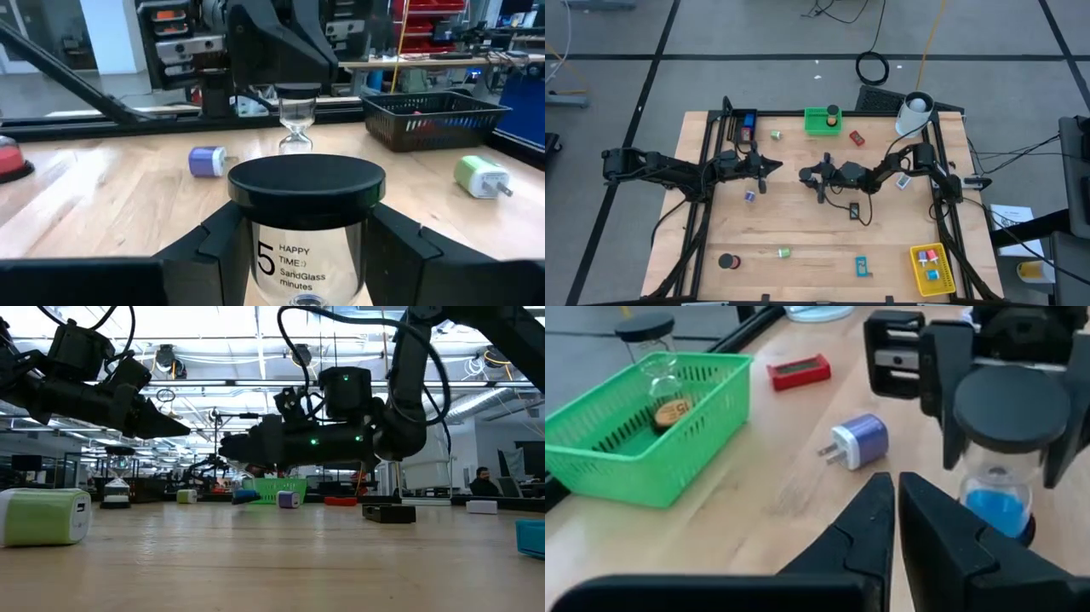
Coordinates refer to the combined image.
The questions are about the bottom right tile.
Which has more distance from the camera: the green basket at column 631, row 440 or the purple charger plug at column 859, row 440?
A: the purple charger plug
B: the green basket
B: the green basket
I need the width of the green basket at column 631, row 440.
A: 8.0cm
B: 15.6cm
B: 15.6cm
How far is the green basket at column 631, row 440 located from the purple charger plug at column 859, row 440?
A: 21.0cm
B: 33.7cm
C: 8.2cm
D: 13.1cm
A: 21.0cm
